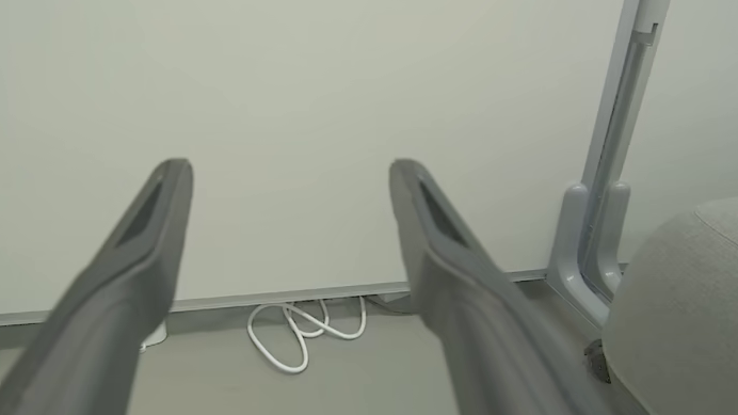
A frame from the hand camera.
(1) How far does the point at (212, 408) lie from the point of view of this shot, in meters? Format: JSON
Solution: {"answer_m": 0.735}
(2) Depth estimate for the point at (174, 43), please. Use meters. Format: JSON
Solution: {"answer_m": 0.616}
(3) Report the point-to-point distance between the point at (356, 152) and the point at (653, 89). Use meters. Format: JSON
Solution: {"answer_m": 0.482}
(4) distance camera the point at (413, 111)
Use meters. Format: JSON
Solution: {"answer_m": 0.752}
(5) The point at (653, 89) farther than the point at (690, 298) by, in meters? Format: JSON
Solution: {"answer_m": 0.253}
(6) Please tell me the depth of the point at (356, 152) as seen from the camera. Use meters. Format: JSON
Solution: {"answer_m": 0.758}
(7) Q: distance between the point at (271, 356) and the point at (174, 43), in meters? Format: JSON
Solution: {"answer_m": 0.489}
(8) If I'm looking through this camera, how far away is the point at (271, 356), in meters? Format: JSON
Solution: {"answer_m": 0.822}
